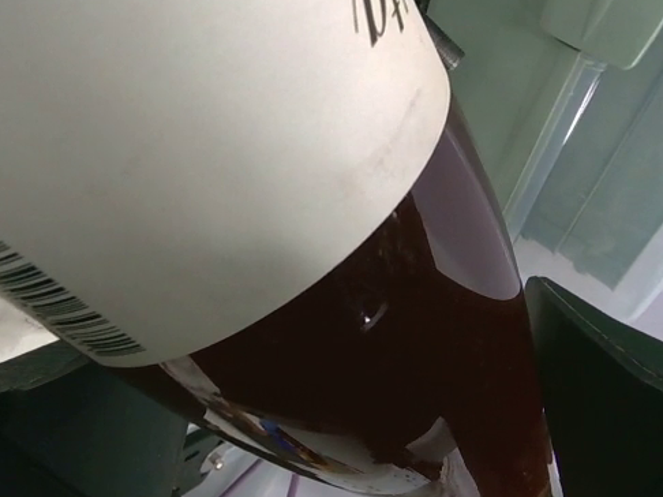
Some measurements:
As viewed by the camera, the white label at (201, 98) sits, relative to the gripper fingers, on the left.
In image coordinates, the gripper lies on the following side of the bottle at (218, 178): right.
